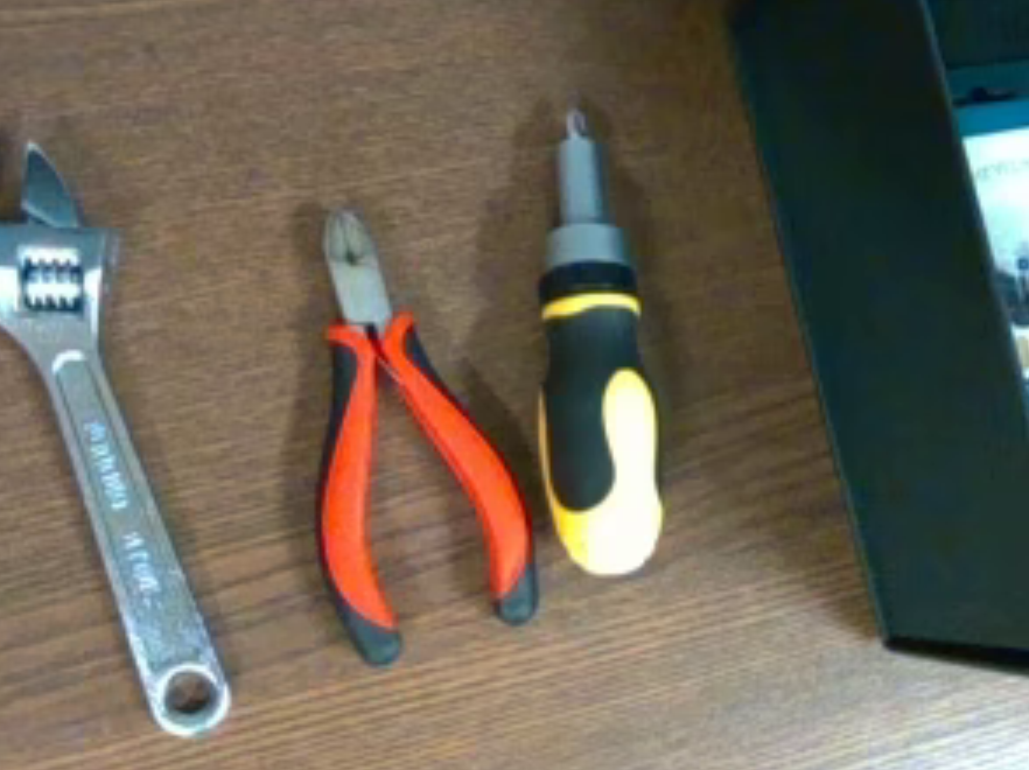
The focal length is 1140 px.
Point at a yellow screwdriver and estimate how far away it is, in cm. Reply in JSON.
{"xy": [596, 404], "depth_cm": 27.2}
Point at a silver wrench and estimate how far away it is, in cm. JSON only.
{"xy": [29, 264], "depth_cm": 26.5}
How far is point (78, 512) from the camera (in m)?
0.273
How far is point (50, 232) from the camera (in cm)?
26.6
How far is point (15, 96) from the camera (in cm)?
28.0
